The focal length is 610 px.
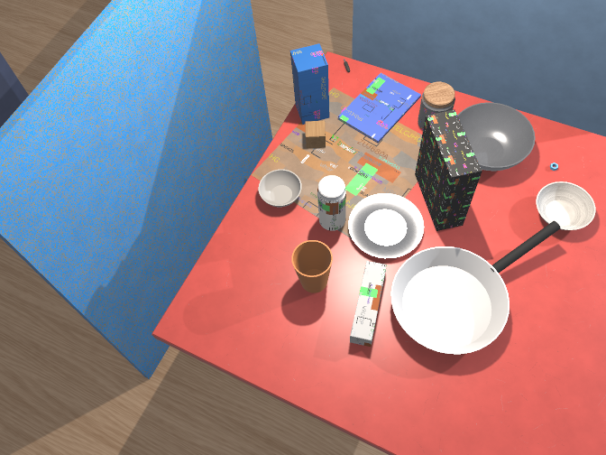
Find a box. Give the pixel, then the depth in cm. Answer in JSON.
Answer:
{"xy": [368, 303], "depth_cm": 127.9}

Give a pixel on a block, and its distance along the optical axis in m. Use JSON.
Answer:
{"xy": [315, 134], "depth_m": 1.490}

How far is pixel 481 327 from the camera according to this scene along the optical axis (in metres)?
1.280

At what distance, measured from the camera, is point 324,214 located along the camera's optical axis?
1353 millimetres

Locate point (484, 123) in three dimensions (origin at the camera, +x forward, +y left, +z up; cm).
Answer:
(151.3, -44.7, 25.6)

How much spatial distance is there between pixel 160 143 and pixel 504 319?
0.904m

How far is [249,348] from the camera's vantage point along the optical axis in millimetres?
1288

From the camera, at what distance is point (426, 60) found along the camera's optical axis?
1.828m

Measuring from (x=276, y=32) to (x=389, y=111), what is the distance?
1.353 m

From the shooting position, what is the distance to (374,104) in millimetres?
1576

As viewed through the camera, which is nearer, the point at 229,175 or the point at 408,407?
the point at 408,407

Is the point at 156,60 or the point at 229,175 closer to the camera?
the point at 156,60

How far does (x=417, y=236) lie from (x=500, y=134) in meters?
0.359

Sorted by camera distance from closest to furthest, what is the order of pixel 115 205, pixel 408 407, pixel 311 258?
pixel 408 407 → pixel 311 258 → pixel 115 205

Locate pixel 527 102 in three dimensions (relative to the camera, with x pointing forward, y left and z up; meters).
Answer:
(1.791, -0.651, 0.363)

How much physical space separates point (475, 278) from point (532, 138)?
0.369 meters

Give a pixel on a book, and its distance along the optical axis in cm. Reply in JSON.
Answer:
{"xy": [379, 107], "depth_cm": 156.9}

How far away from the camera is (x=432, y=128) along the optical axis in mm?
1266

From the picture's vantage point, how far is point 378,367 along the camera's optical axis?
125.3 cm

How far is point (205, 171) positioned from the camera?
1.808 metres
